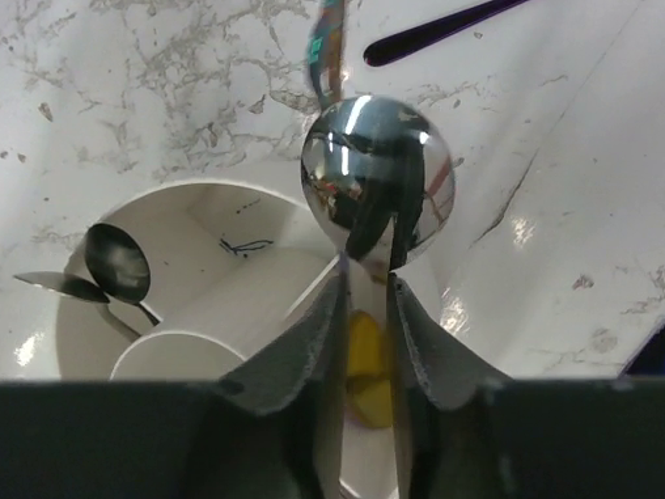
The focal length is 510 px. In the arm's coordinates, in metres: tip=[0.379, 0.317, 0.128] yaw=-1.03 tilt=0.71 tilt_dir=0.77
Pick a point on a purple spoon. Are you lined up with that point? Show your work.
Purple spoon: at (385, 54)
Spot straight below the gripper: (410, 221)
Error right in the picture ≈ -0.013 m
Error up in the picture ≈ 0.080 m
Picture right, in the arm's axes = (cos(yaw), sin(yaw)) = (cos(-1.03), sin(-1.03)) = (0.515, -0.857)
Picture up, in the arm's axes = (-sin(yaw), cos(yaw)) = (0.857, 0.515)
Move = error right × picture right + error up × picture up = -0.013 × (0.515, -0.857) + 0.080 × (0.857, 0.515) = (0.062, 0.052) m
Target = tip + move = (0.379, 0.317) + (0.062, 0.052) = (0.441, 0.369) m
Distance to move = √(0.062² + 0.052²) = 0.081 m
Lined up (within 0.02 m)? 0.081 ≥ 0.02, so no
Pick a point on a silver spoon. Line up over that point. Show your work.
Silver spoon: at (115, 259)
Spot straight below the gripper: (410, 221)
Error right in the picture ≈ -0.093 m
Error up in the picture ≈ 0.000 m
Picture right, in the arm's axes = (cos(yaw), sin(yaw)) = (cos(-1.03), sin(-1.03)) = (0.515, -0.857)
Picture up, in the arm's axes = (-sin(yaw), cos(yaw)) = (0.857, 0.515)
Move = error right × picture right + error up × picture up = -0.093 × (0.515, -0.857) + 0.000 × (0.857, 0.515) = (-0.048, 0.080) m
Target = tip + move = (0.379, 0.317) + (-0.048, 0.080) = (0.331, 0.397) m
Distance to move = √((-0.048)² + 0.080²) = 0.093 m
Lined up before the move (within 0.02 m)? 0.093 ≥ 0.02, so no
